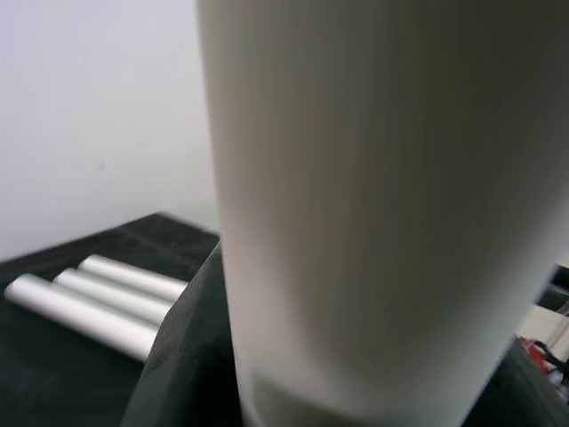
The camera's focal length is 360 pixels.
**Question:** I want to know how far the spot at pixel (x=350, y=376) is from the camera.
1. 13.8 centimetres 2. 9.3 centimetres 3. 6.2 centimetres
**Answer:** 3. 6.2 centimetres

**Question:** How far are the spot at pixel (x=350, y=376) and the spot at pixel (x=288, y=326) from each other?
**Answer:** 1.4 centimetres

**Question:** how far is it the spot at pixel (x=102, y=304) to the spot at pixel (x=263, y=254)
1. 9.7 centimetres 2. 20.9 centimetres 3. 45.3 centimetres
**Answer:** 3. 45.3 centimetres

